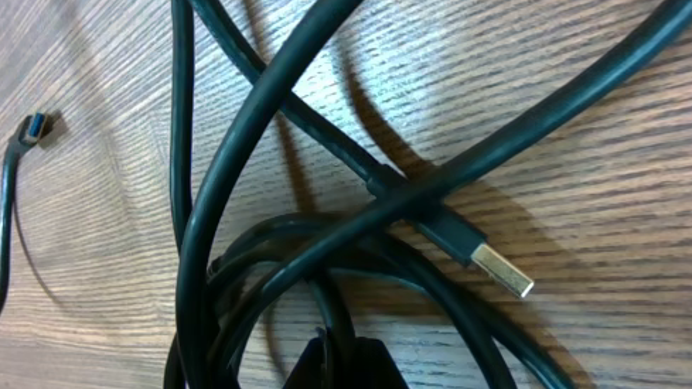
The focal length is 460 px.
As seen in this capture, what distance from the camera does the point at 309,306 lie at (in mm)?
140

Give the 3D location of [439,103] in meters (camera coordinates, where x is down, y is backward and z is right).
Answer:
(-0.020, -0.102, 0.021)

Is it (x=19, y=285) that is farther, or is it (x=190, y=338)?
(x=19, y=285)

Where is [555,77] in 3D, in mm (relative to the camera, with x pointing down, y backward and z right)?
(-23, -87, 40)

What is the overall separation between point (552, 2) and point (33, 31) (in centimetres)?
21.9

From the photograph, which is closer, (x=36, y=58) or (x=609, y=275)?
(x=609, y=275)

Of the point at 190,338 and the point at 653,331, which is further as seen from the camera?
the point at 190,338

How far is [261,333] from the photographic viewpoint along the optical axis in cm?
15.7

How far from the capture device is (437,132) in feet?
0.341

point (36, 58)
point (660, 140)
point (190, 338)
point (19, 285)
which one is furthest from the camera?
point (19, 285)

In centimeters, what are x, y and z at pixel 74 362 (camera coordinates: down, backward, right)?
(9.7, -26.5, -15.7)

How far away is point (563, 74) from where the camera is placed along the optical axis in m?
0.086

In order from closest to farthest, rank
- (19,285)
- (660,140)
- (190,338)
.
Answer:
(660,140) → (190,338) → (19,285)

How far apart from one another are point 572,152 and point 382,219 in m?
0.040

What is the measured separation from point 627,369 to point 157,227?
15.9 cm

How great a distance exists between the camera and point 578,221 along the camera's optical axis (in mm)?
91

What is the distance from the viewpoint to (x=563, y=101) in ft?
0.268

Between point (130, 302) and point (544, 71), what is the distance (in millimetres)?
194

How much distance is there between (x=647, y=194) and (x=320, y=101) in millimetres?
77

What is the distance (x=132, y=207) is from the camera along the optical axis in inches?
7.39

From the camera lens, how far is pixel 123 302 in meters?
0.211

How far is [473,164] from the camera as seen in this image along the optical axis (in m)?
0.091
